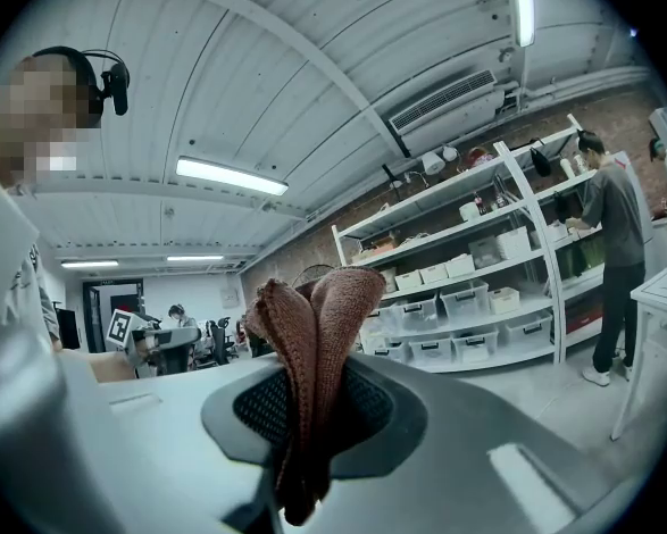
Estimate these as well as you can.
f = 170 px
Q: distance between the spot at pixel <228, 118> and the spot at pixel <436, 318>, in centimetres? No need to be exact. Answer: Approximately 262 cm.
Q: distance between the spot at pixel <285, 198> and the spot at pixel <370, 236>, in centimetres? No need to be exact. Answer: Approximately 152 cm.
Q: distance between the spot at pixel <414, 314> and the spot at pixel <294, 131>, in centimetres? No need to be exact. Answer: Approximately 220 cm.
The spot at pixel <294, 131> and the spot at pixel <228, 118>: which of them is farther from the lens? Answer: The spot at pixel <294, 131>.
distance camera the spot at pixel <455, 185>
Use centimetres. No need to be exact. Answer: Approximately 136 cm.
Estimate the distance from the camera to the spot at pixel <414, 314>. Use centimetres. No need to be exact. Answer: Approximately 152 cm.
